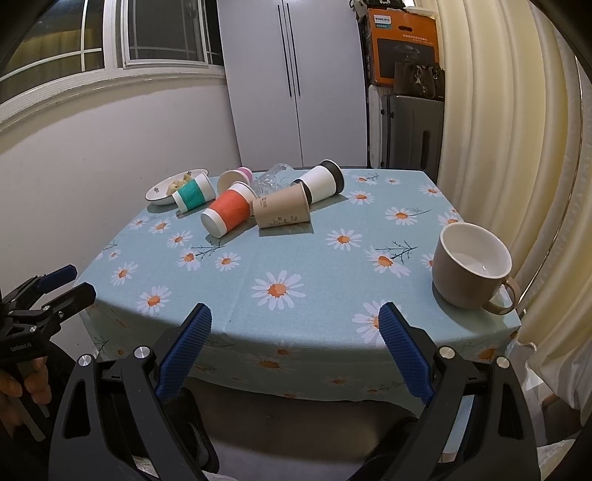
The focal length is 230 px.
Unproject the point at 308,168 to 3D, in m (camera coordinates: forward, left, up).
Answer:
(1.720, -0.123, 0.608)

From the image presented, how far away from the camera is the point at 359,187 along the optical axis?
49.1 cm

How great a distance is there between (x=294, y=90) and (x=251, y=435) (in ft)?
6.044

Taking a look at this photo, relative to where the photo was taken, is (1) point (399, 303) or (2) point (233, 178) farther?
(2) point (233, 178)

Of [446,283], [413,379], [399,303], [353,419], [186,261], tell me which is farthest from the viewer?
[353,419]

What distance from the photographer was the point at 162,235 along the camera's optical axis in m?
0.427

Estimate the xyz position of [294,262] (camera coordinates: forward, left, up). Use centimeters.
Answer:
(31.6, -0.2, -2.3)

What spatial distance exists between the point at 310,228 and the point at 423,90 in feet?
3.601

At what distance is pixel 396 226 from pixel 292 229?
0.179 m

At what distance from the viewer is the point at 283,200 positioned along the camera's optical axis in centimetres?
35.7

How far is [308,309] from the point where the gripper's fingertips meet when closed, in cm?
12.8

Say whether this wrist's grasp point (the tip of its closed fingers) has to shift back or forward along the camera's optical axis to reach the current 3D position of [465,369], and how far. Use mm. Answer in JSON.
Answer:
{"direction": "back", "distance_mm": 75}

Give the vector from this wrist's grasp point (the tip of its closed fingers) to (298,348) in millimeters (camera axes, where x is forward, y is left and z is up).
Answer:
(91, -4, -70)

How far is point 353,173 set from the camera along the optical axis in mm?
557

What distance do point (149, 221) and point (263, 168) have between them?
4.643 feet

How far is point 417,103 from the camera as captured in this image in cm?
86.0

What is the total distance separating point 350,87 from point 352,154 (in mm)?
516

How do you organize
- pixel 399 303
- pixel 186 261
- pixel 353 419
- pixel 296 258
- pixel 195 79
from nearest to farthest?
1. pixel 399 303
2. pixel 296 258
3. pixel 186 261
4. pixel 353 419
5. pixel 195 79

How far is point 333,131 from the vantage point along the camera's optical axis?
58.98 inches

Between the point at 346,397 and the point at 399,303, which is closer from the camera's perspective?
the point at 399,303

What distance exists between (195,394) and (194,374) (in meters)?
0.234

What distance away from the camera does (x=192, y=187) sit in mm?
469

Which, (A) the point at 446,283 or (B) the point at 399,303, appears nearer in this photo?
(A) the point at 446,283

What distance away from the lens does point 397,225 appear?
0.359 meters

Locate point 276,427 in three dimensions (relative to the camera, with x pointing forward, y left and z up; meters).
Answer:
(0.445, 0.043, -0.466)

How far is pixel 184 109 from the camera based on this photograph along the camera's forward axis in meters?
1.007

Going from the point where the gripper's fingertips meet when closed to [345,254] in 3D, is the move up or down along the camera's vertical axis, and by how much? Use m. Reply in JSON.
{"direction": "up", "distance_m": 0.025}
